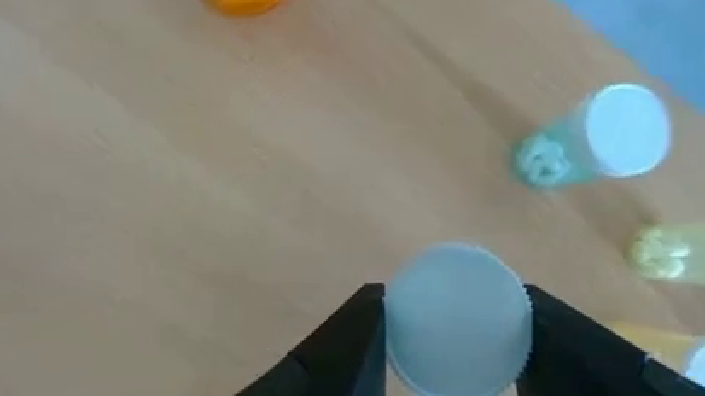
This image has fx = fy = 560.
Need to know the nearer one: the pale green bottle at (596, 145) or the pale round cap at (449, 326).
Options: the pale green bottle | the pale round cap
the pale round cap
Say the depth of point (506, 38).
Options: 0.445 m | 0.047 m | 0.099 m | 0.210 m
0.210 m
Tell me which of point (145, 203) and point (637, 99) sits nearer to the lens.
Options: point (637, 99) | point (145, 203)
point (637, 99)
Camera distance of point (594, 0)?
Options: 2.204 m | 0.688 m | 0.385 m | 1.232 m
1.232 m
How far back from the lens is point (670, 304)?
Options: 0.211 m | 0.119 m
0.211 m
